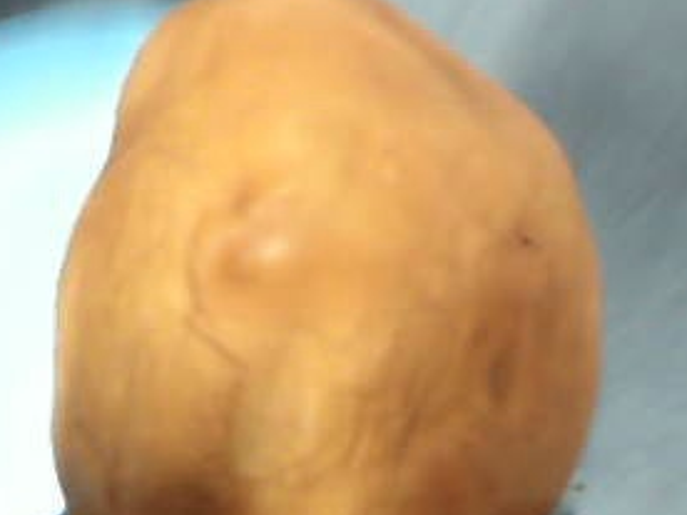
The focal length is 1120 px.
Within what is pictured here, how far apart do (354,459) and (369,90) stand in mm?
33

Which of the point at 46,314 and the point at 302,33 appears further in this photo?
the point at 46,314

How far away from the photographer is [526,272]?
0.109m

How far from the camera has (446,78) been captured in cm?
11.2

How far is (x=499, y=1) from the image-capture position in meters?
0.299

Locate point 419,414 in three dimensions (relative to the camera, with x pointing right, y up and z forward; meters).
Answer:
(0.007, -0.014, 0.100)

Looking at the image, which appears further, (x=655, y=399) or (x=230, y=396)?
(x=655, y=399)

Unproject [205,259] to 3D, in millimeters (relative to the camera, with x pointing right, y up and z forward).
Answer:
(-12, 0, 95)

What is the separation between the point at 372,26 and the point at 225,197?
2.6cm

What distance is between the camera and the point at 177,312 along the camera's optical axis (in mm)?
95

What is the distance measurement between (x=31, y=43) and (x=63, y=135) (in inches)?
0.95

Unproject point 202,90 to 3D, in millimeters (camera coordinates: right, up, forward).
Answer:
(-13, 15, 105)

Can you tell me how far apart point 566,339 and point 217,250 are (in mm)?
41

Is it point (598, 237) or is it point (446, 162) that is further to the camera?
point (598, 237)

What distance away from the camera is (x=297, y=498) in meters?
0.096

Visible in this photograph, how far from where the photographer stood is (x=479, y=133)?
109 mm

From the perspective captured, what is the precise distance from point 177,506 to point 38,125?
0.664ft

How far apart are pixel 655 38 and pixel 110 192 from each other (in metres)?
0.224

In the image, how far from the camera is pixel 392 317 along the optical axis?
9.7 cm

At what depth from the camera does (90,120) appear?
0.284 m

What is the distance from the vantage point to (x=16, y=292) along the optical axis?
281 millimetres
